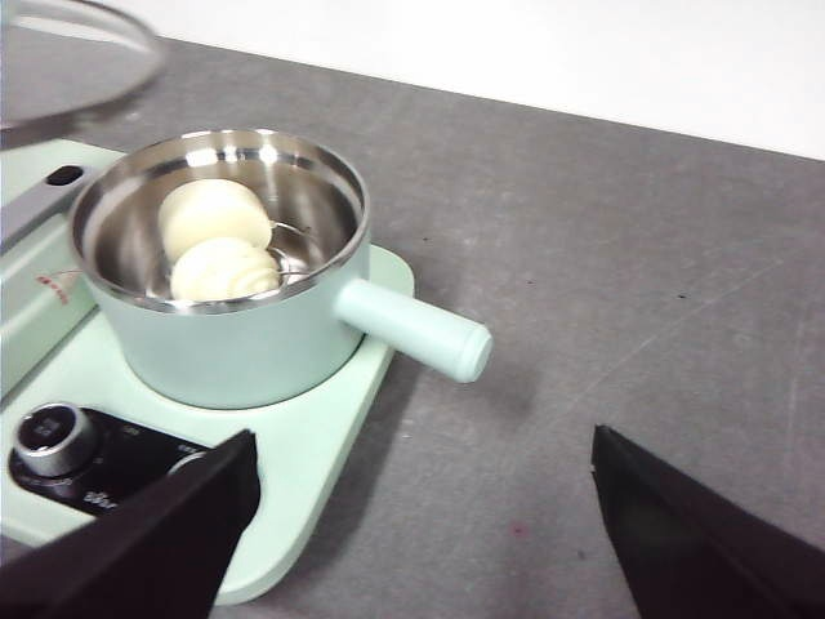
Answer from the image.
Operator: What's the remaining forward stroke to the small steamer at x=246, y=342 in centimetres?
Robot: 16.1 cm
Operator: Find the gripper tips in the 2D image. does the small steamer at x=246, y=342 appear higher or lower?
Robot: higher
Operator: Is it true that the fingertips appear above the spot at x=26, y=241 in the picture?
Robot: no
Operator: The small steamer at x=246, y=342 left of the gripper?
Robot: yes
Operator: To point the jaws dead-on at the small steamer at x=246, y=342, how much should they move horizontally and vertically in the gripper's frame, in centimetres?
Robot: left: 8.9 cm; down: 5.0 cm
